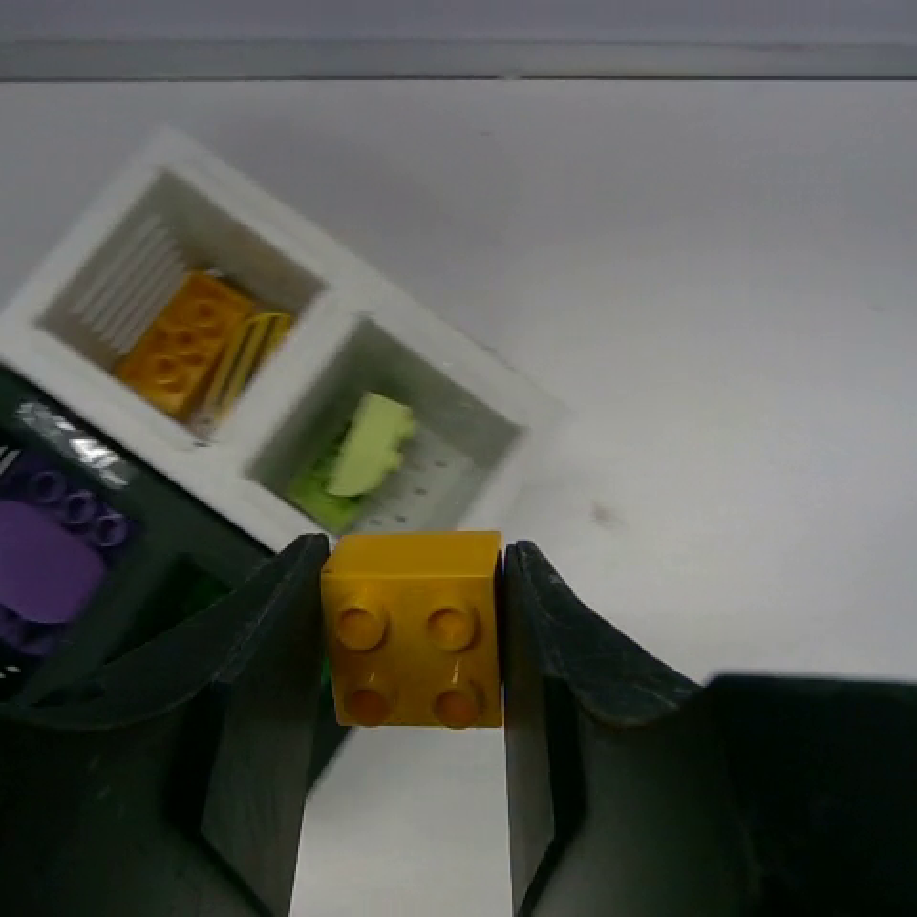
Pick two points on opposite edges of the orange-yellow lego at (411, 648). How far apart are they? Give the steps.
True span ≈ 3.4 cm
Edge pixels: (410, 534), (412, 725)
Span in pixels = √((412 − 410)² + (725 − 534)²) = 191 px
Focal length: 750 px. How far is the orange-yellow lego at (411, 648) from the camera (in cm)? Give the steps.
Depth = focal length × true span ÷ span in pixels = 750 × 3.4 ÷ 191 = 13.4 cm
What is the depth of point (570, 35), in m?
0.436
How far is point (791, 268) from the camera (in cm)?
44.2
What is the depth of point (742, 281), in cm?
43.7
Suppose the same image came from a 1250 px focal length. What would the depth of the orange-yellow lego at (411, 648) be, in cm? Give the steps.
Depth = focal length × true span ÷ span in pixels = 1250 × 3.4 ÷ 191 = 22.3 cm
